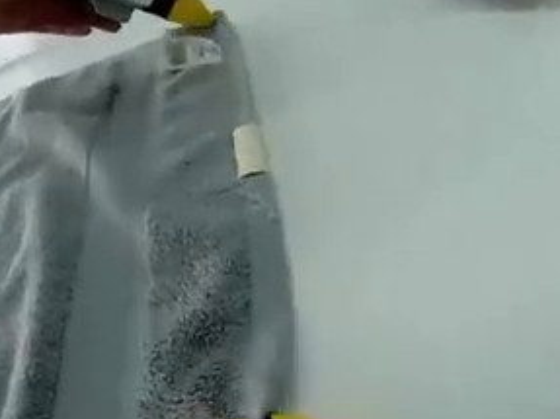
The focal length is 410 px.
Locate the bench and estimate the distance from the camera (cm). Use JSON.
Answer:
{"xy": [539, 207], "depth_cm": 16.4}

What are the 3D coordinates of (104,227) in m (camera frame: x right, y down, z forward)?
(-0.087, 0.008, 0.191)

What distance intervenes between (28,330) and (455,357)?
0.178 metres

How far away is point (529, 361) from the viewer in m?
0.122

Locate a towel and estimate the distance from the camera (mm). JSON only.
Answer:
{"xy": [22, 267], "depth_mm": 180}

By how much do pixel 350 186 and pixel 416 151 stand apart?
41 mm

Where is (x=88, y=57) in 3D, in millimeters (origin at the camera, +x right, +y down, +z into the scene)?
(-177, -147, 341)

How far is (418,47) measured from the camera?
0.857ft

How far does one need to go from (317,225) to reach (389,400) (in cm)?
8.0

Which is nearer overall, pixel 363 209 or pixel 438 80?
pixel 363 209

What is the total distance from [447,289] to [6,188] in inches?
10.24

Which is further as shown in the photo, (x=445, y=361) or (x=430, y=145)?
(x=430, y=145)

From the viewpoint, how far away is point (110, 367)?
143 millimetres

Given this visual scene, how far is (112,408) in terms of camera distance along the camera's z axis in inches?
5.21

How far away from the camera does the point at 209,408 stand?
0.128 m

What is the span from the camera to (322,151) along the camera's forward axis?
205 millimetres

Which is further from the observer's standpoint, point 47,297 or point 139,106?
point 139,106

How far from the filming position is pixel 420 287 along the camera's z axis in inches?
5.89

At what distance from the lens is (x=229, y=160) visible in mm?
208
